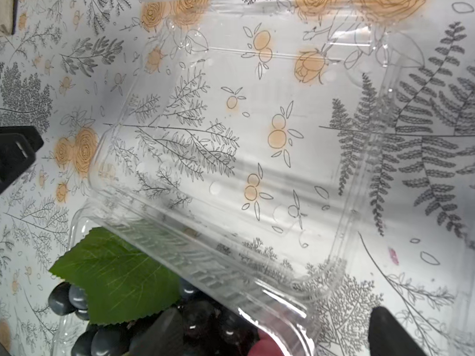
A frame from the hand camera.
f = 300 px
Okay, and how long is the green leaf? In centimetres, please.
6.1cm
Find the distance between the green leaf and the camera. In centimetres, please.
16.8cm
